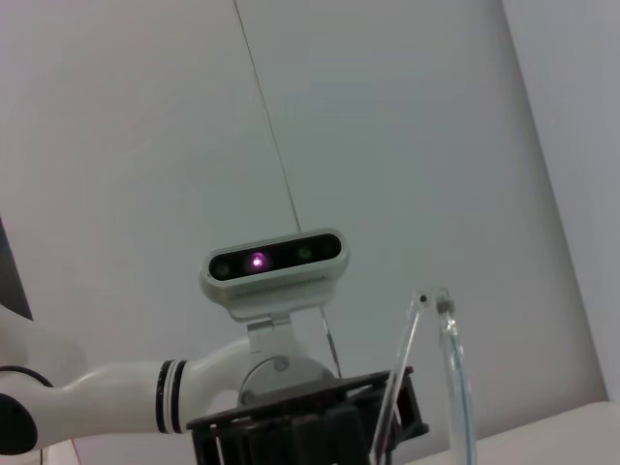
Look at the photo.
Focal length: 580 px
Between point column 137, row 401 and point column 200, row 234, the object deeper in the scene is point column 200, row 234.
Point column 508, row 30 appears at a camera distance of 815 millimeters.
Point column 28, row 128 lies at roughly 814 millimeters from the camera.
The camera is separated from point column 56, row 50 by 804 millimeters.
Straight-line distance, point column 200, row 234 to point column 56, row 50: 314 millimeters.
